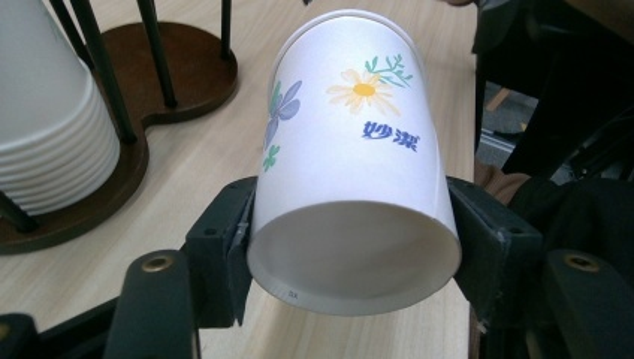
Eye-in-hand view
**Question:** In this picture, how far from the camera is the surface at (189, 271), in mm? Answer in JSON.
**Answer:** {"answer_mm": 62}

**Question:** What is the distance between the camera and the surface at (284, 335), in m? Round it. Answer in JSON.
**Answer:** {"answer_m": 0.16}

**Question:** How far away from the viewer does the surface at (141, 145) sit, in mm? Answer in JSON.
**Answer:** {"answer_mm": 189}

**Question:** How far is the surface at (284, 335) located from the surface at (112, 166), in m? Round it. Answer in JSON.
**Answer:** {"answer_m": 0.13}

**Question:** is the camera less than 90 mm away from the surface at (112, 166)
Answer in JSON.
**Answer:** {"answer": false}

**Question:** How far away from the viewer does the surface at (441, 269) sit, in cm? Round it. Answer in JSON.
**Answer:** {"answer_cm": 7}

